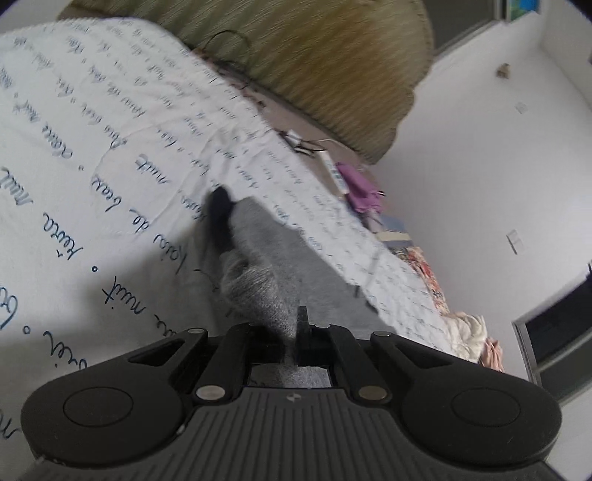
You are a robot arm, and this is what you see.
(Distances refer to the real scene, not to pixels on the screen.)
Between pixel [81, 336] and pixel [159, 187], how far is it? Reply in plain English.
Somewhere around 0.169 meters.
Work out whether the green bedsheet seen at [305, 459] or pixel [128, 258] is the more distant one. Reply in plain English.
No green bedsheet in view, so I can't say.
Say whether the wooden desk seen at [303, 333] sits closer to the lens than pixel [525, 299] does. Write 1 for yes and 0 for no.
This photo doesn't show any wooden desk.
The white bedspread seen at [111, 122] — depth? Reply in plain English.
The depth is 0.230 meters.
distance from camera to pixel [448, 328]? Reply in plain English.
The depth is 0.814 meters.
